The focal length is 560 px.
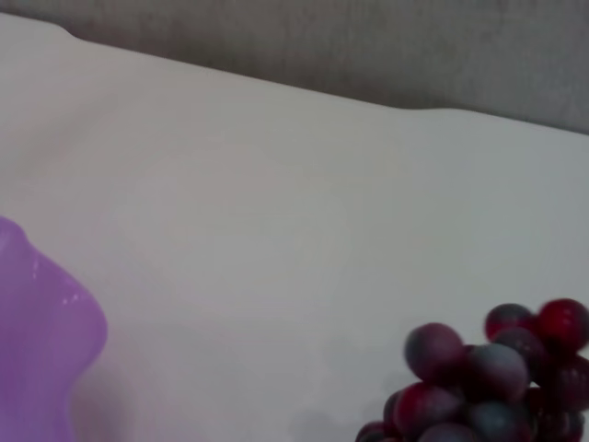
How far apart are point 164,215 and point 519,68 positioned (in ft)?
0.99

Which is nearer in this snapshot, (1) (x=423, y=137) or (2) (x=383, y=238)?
(2) (x=383, y=238)

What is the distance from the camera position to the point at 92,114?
0.42 m

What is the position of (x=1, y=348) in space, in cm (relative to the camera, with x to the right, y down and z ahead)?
(-11.5, 4.9, 21.7)

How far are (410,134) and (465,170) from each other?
5.8cm

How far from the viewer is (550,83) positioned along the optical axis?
44.2cm

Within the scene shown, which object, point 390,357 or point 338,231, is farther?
point 338,231

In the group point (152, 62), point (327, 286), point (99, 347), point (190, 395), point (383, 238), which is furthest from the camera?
point (152, 62)

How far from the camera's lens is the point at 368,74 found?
49.1cm

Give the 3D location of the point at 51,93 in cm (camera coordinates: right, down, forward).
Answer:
(-19.5, -10.1, 44.2)

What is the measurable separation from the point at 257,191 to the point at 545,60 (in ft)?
0.83

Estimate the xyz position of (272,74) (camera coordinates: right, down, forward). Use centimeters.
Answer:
(-2.6, -14.0, 52.6)

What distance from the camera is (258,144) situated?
40.3 centimetres

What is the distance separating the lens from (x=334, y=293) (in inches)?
11.29

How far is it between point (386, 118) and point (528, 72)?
0.378 feet

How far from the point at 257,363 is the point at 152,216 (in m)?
0.12

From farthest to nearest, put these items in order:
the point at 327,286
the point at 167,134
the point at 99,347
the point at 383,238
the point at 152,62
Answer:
the point at 152,62 → the point at 167,134 → the point at 383,238 → the point at 327,286 → the point at 99,347

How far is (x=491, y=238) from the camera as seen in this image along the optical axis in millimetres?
334

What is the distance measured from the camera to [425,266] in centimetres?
30.9

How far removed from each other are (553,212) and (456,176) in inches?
2.59

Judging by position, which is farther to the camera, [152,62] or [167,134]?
[152,62]

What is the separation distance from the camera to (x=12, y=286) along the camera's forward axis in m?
0.22

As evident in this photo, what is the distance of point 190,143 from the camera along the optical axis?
397mm
